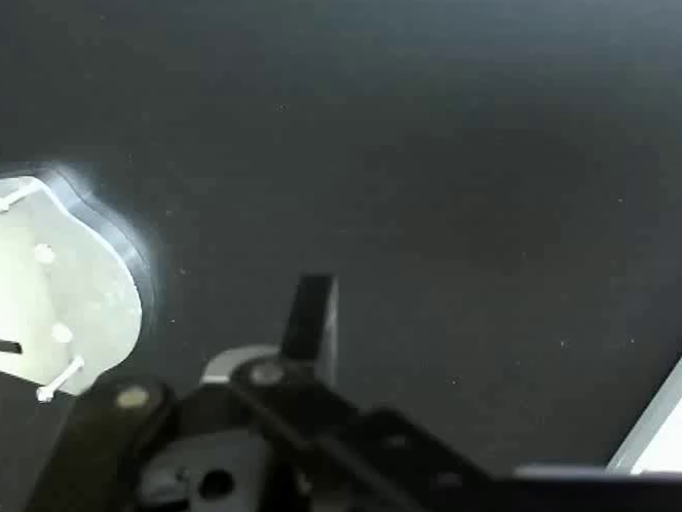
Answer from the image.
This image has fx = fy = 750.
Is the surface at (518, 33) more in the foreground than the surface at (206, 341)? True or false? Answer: True.
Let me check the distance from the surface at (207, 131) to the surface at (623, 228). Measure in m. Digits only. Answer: 0.281
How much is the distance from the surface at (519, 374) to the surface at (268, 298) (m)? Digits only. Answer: 0.189
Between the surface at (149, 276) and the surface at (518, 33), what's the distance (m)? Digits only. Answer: 0.330
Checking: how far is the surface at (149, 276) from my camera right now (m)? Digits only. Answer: 0.589
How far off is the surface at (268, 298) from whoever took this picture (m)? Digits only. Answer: 0.563
